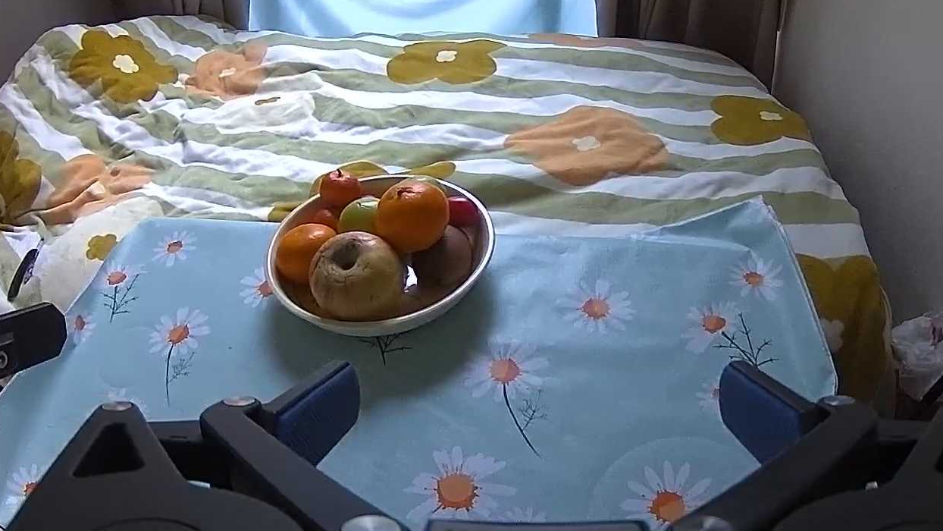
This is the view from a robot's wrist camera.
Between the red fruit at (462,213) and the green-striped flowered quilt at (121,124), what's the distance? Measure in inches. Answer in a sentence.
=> The distance from the red fruit at (462,213) to the green-striped flowered quilt at (121,124) is 41.8 inches.
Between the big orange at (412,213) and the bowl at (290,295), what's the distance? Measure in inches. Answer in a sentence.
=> The distance from the big orange at (412,213) to the bowl at (290,295) is 4.7 inches.
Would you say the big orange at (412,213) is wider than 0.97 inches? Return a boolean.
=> true
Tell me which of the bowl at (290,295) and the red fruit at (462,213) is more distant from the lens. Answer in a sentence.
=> As for the bowl at (290,295) and the red fruit at (462,213), the farther away is the red fruit.
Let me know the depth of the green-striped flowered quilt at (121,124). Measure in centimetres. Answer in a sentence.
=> The distance from the camera to the green-striped flowered quilt at (121,124) is 103.1 centimetres.
